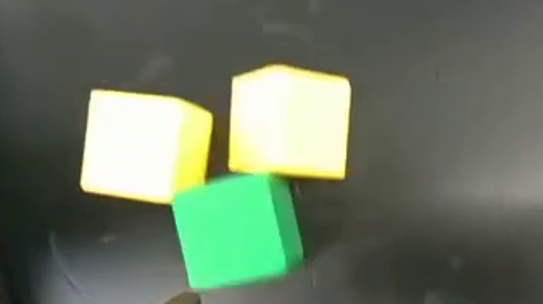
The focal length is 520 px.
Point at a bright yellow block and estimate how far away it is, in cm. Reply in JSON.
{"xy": [145, 142], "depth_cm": 15.4}
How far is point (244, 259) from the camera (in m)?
0.132
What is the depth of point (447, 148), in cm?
16.2
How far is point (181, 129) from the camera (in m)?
0.154
